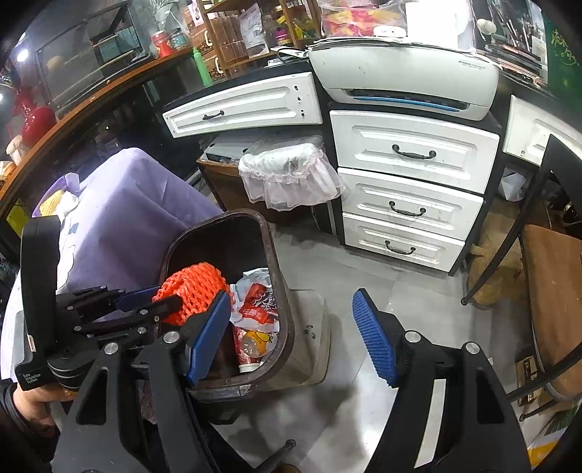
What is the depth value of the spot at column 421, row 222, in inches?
About 22.8 in.
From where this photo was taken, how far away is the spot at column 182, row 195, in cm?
Depth: 44.2 cm.
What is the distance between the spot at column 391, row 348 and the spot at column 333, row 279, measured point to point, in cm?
Just about 80.1 cm.
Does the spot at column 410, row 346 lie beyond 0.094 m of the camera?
nope
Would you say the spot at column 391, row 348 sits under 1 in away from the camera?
nope
